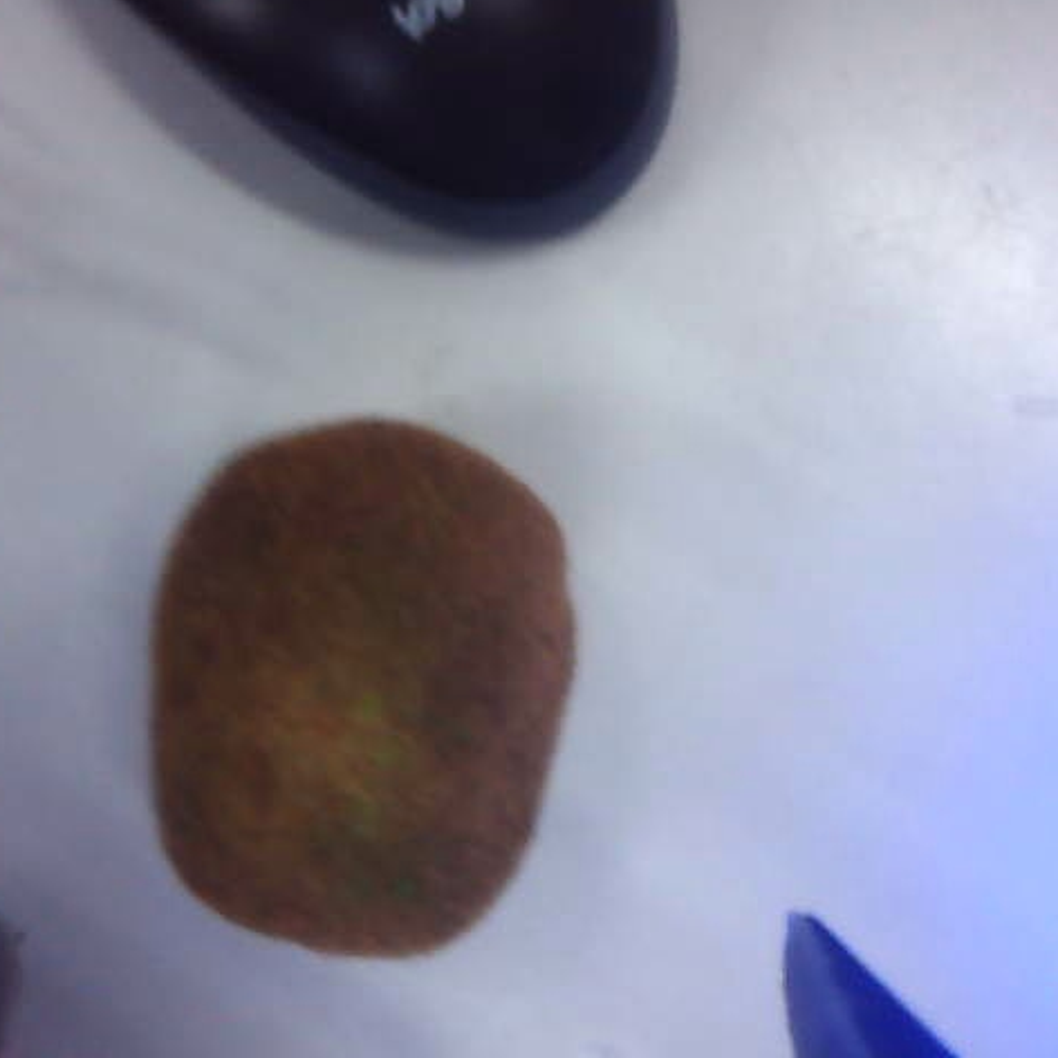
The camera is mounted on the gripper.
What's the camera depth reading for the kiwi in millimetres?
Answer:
Estimated at 115 mm.
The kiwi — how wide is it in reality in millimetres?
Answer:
About 52 mm, judging by the image.
